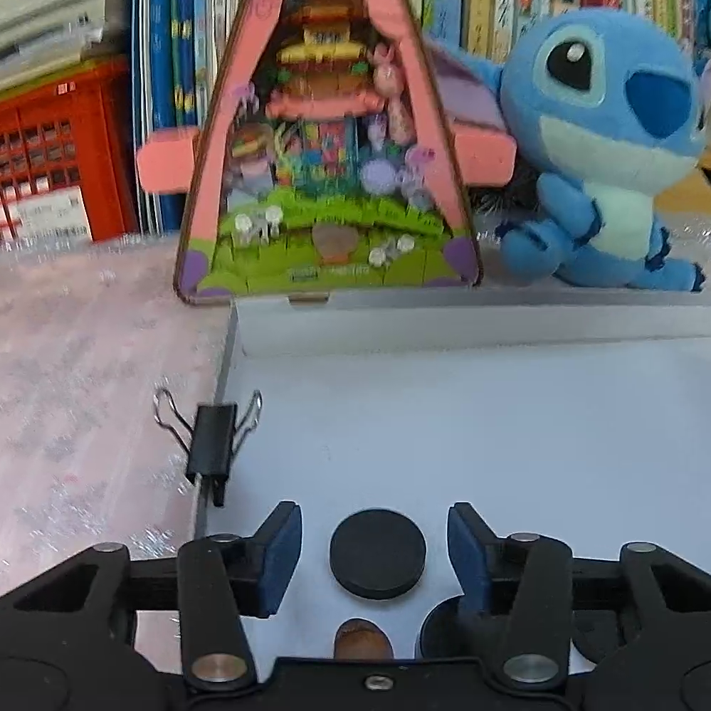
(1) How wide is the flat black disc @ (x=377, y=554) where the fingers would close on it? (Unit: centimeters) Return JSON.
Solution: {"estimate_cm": 3.3}
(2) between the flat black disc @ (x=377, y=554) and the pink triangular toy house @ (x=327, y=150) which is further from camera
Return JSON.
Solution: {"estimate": "pink triangular toy house"}
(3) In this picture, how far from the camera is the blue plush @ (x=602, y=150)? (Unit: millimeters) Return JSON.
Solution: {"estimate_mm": 264}
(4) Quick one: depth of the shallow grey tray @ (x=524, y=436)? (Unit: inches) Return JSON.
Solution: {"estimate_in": 9.1}
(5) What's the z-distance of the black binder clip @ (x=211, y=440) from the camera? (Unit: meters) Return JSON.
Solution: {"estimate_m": 0.178}
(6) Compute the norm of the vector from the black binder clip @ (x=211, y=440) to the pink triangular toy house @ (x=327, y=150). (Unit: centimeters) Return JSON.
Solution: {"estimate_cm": 17.8}
